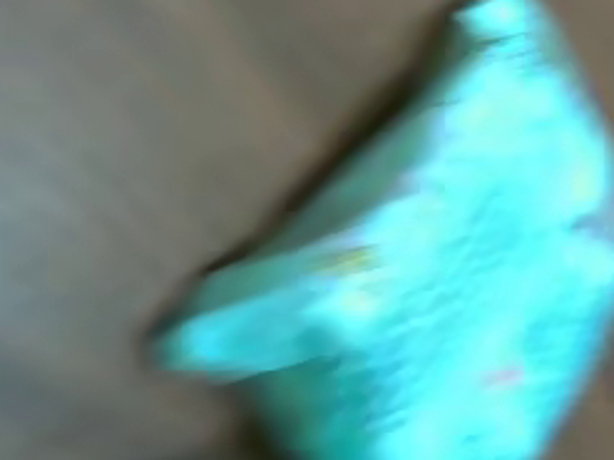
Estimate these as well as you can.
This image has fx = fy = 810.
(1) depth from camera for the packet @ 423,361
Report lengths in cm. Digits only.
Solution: 15.8
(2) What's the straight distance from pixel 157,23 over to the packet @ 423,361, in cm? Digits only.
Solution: 8.1
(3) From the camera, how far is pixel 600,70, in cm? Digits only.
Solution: 24.5
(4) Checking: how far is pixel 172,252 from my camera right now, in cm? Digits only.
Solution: 14.1
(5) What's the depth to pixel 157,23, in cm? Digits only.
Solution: 14.3
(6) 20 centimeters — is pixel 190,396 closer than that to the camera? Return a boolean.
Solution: True
